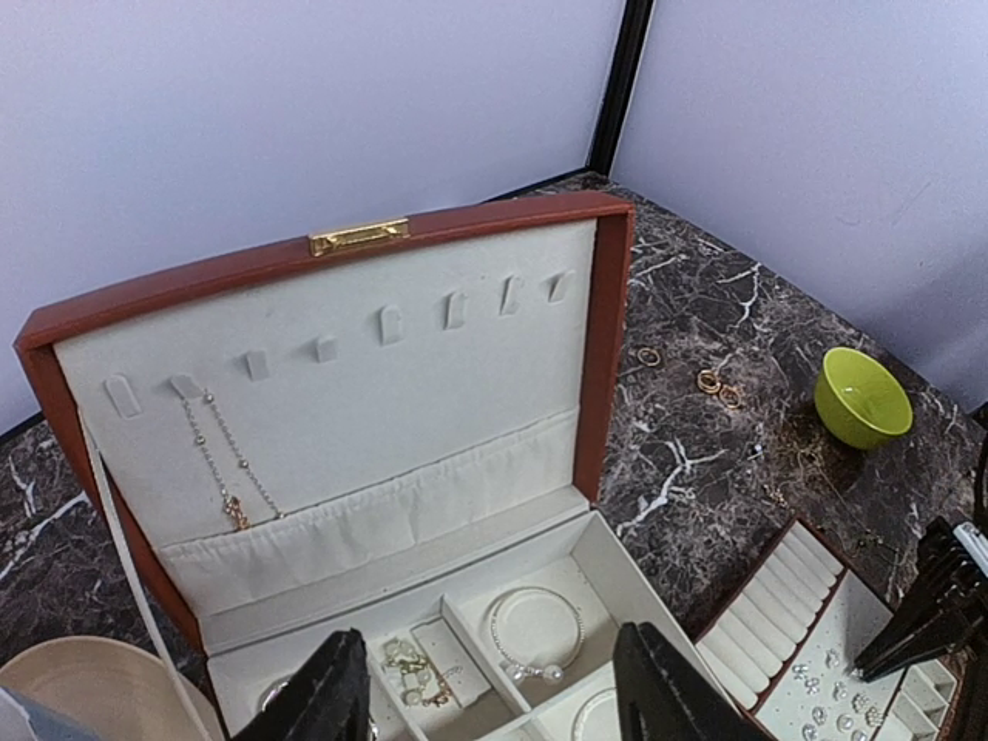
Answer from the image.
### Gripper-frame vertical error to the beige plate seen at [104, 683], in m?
0.165 down

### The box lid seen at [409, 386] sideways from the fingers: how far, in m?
0.032 to the left

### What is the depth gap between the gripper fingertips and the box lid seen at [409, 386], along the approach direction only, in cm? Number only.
13.3

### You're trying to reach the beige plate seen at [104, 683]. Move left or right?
left

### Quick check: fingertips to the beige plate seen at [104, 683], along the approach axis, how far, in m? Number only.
0.060

